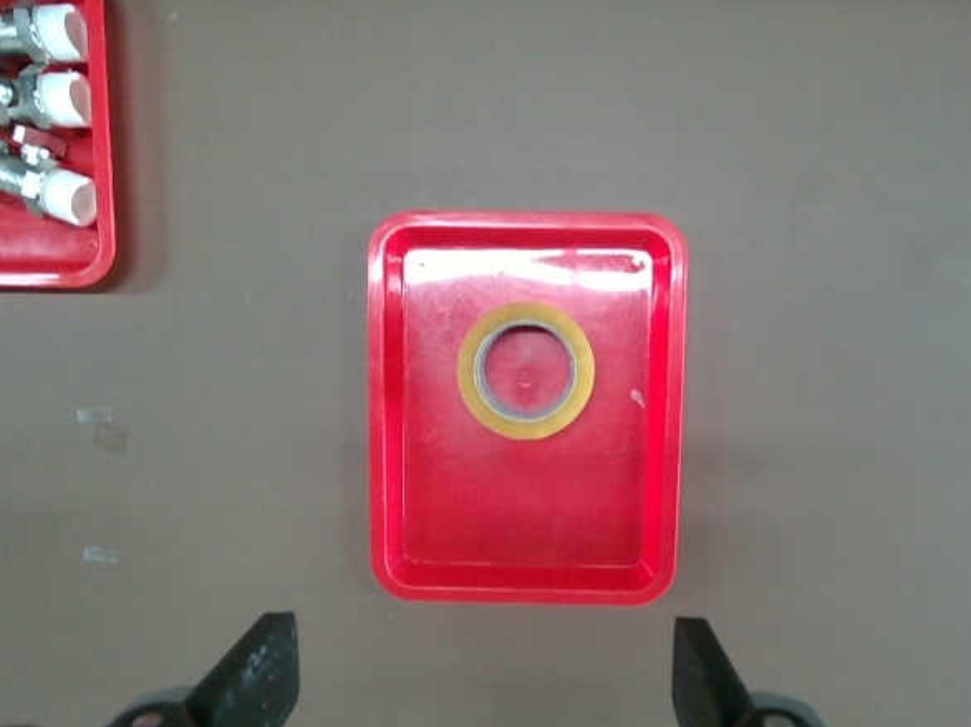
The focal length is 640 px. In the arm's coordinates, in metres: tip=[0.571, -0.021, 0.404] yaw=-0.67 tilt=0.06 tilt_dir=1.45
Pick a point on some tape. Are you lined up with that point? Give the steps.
Tape: at (521, 426)
Going straight down, the gripper lands at: (532, 436)
Offset right in the image ~ -0.008 m
Offset up in the image ~ 0.013 m
Image right, in the arm's axes = (cos(yaw), sin(yaw)) = (cos(-0.67), sin(-0.67)) = (0.784, -0.621)
Image up, in the arm's axes = (-sin(yaw), cos(yaw)) = (0.621, 0.784)
Move = offset right * image right + offset up * image up = -0.008 * (0.784, -0.621) + 0.013 * (0.621, 0.784) = (0.002, 0.015) m
Goal = tip + move = (0.571, -0.021) + (0.002, 0.015) = (0.573, -0.006) m
Distance to move = sqrt(0.002**2 + 0.015**2) = 0.015 m
Lined up (within 0.02 m)? 0.015 < 0.02, so yes
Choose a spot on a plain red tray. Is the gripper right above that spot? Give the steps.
Plain red tray: at (484, 514)
Going straight down, the gripper lands at: (532, 436)
Offset right in the image ~ -0.044 m
Offset up in the image ~ -0.070 m
Image right, in the arm's axes = (cos(yaw), sin(yaw)) = (cos(-0.67), sin(-0.67)) = (0.784, -0.621)
Image up, in the arm's axes = (-sin(yaw), cos(yaw)) = (0.621, 0.784)
Move = offset right * image right + offset up * image up = -0.044 * (0.784, -0.621) + (-0.070) * (0.621, 0.784) = (-0.078, -0.028) m
Goal = tip + move = (0.571, -0.021) + (-0.078, -0.028) = (0.493, -0.049) m
Distance to move = sqrt((-0.078)**2 + (-0.028)**2) = 0.083 m
Lined up (within 0.02 m)? 0.083 >= 0.02, so no
